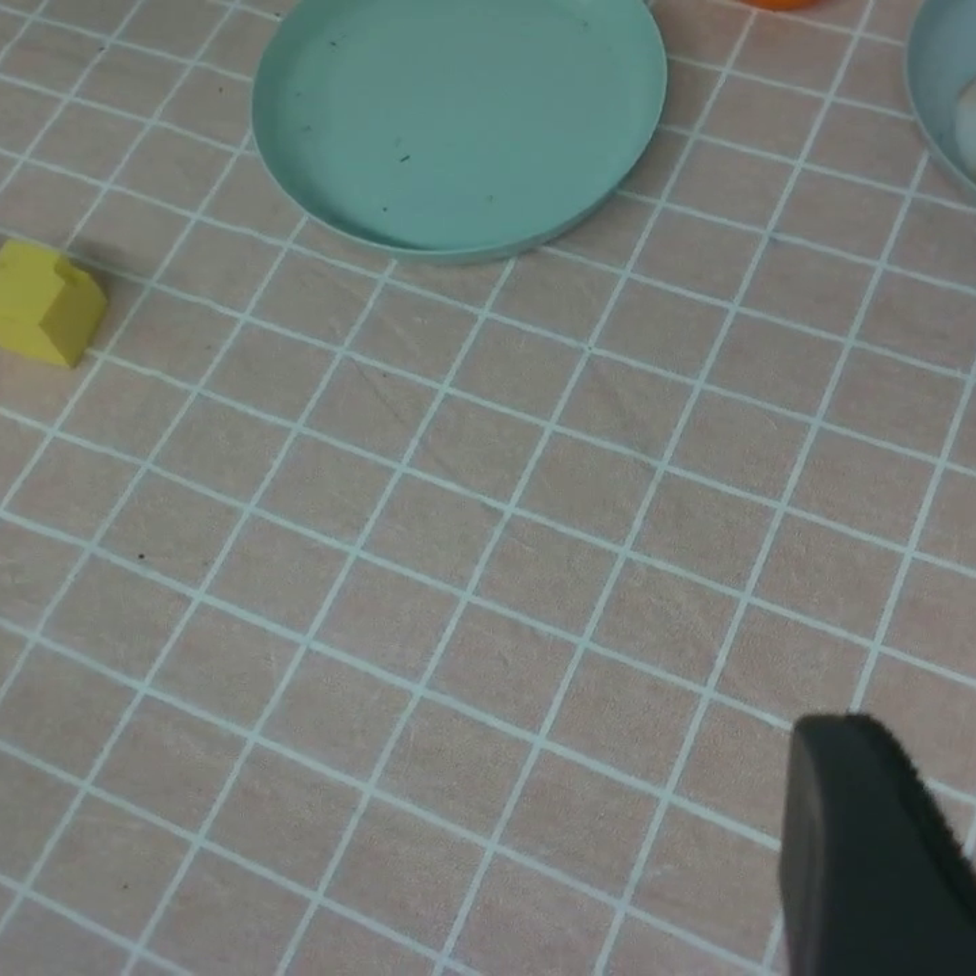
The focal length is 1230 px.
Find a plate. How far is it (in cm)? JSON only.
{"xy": [452, 113], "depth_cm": 57.0}
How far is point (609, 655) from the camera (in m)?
0.45
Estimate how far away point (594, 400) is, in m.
0.50
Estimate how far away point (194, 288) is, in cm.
54.5
